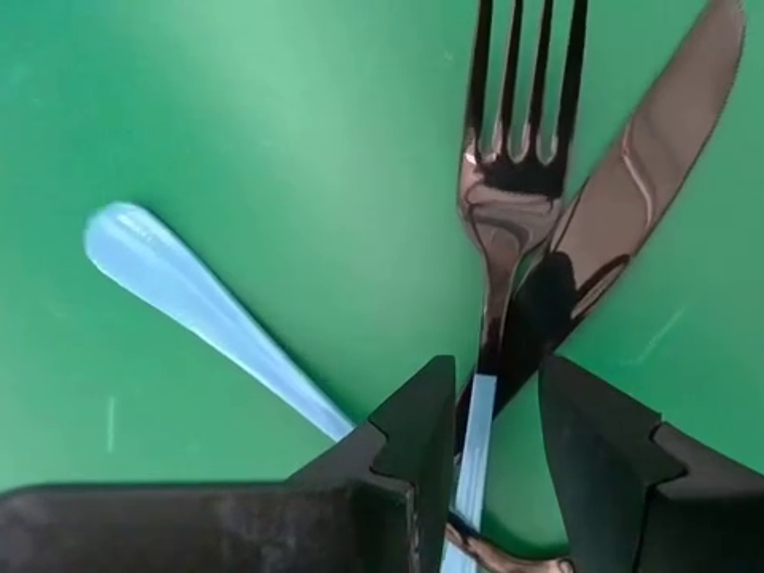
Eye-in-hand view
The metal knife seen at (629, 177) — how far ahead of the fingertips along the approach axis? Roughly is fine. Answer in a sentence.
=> The gripper's remaining advance to be level with the metal knife seen at (629, 177) is 0.02 m.
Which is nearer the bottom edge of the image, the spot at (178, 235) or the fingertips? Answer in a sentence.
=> The fingertips are closer to the bottom edge than the spot at (178, 235).
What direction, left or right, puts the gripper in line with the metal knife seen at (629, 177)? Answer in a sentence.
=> To grasp the metal knife seen at (629, 177), the jaws have to slide right.
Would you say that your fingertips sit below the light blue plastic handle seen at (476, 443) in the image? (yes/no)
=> No.
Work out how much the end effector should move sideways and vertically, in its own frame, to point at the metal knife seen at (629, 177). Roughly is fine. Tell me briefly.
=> Go 0.03 m to the right and 0.04 m up.
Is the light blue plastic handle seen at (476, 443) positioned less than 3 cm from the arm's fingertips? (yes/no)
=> yes
